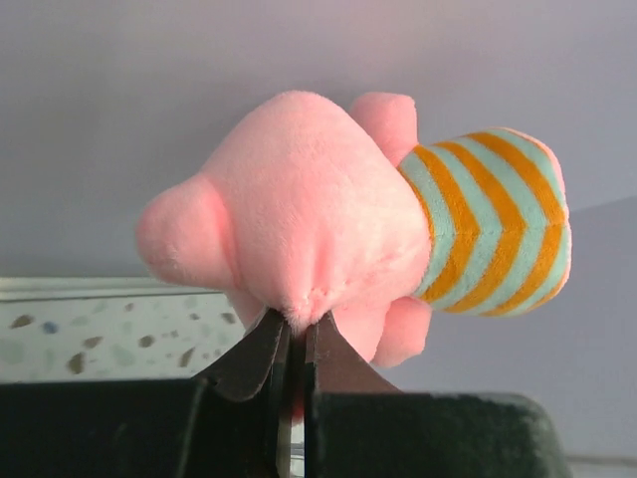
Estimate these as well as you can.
[request] The surface at (317, 36) further away than the surface at (105, 308)?
[reply] no
[request] Which has the lower depth value, the surface at (104, 446) or the surface at (126, 253)?
[reply] the surface at (104, 446)
[request] Find the distance between the surface at (88, 324) and the camera. Answer in cm.
[reply] around 44.3 centimeters
